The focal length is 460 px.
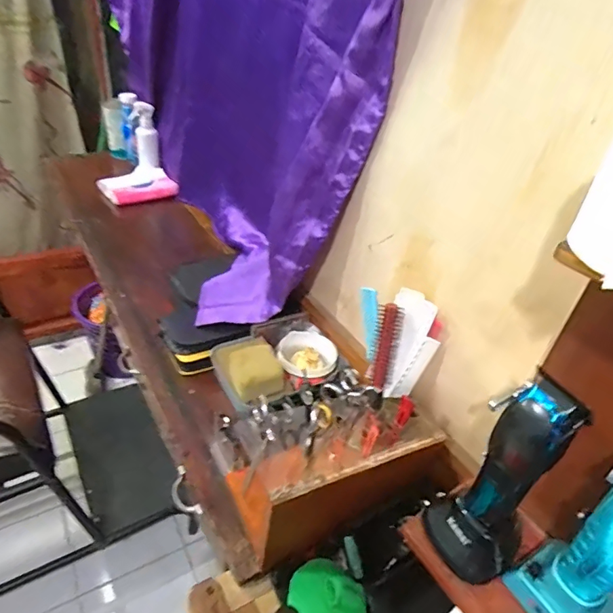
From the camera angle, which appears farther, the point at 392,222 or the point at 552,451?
the point at 392,222

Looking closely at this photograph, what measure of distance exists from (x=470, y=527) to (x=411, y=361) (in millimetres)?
178

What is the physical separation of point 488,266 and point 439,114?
6.03 inches

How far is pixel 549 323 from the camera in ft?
1.32

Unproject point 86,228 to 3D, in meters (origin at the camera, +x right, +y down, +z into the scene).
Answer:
(-0.464, -0.164, 0.973)

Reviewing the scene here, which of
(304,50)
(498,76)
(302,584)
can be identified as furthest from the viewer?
(304,50)

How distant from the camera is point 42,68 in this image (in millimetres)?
1679

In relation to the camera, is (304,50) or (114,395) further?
(114,395)

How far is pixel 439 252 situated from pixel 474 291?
59mm

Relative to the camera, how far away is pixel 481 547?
400 millimetres

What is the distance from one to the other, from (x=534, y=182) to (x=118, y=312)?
670 millimetres

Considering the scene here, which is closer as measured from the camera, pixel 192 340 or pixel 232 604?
pixel 232 604

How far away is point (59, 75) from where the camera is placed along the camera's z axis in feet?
5.03

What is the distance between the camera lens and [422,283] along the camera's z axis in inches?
20.70

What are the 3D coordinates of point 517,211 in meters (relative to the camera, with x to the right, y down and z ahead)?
(0.186, -0.084, 0.408)

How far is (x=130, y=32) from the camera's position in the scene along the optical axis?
113.7cm

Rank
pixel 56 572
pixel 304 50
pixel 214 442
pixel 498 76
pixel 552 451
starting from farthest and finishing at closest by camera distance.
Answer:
pixel 56 572, pixel 214 442, pixel 304 50, pixel 498 76, pixel 552 451

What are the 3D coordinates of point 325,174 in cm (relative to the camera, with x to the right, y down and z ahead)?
(2.4, -16.3, 56.9)

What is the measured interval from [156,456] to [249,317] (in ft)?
2.83

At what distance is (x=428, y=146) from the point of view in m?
0.47

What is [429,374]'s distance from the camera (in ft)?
1.79

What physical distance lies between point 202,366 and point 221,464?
167mm

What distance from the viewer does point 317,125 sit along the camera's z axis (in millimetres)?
545
